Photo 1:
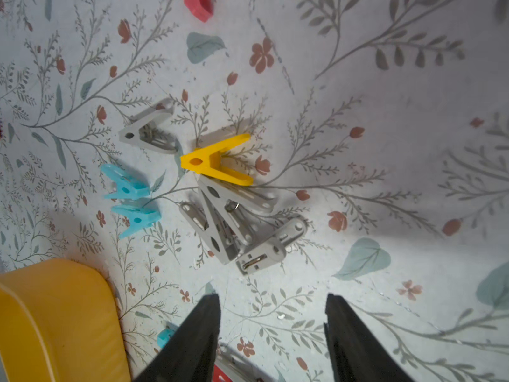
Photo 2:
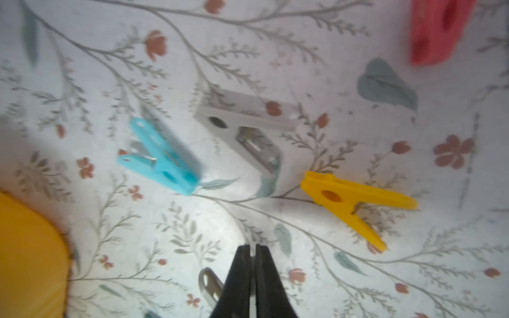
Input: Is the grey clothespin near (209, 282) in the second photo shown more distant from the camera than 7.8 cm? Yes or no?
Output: Yes.
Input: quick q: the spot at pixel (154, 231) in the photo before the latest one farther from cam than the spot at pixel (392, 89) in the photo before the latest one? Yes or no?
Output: Yes.
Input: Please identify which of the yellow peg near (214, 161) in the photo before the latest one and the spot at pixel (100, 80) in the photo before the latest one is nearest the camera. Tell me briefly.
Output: That's the yellow peg near (214, 161) in the photo before the latest one.
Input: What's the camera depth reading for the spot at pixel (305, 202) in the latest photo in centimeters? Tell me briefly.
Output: 11.0 cm from the camera.
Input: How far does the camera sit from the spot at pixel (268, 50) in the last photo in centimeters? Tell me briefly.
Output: The camera is 9.7 cm from the spot at pixel (268, 50) in the last photo.
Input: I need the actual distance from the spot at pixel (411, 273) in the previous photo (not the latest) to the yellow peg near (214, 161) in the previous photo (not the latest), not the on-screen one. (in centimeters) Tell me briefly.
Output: They're about 13.1 cm apart.
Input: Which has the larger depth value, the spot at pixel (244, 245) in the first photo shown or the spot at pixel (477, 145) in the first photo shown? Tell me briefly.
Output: Farther: the spot at pixel (244, 245) in the first photo shown
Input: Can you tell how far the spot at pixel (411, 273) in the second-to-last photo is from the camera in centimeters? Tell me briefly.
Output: Somewhere near 10.7 cm.
